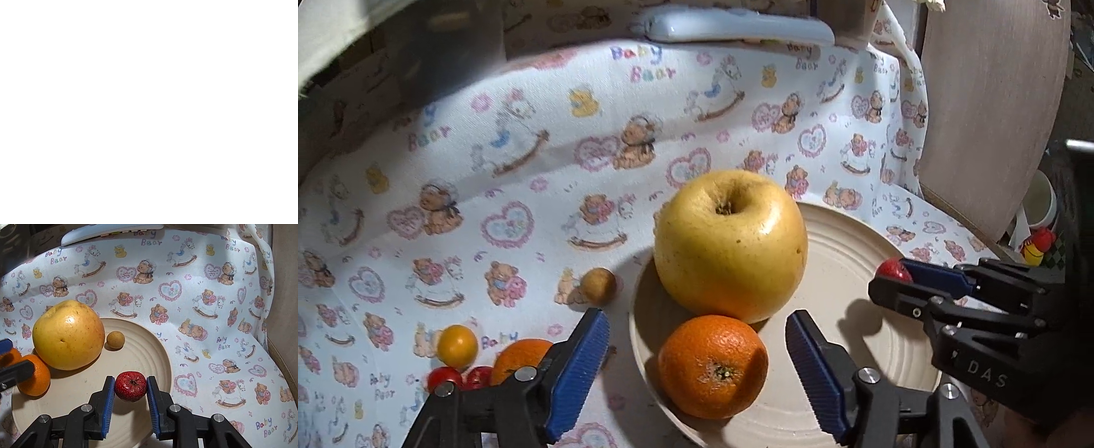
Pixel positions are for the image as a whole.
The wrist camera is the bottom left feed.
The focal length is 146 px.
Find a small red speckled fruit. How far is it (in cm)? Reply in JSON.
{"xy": [130, 386], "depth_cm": 10.7}
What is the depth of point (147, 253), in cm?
16.9
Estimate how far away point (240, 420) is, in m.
0.111
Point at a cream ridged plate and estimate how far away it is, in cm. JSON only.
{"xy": [154, 353], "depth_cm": 16.8}
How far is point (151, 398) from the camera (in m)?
0.088
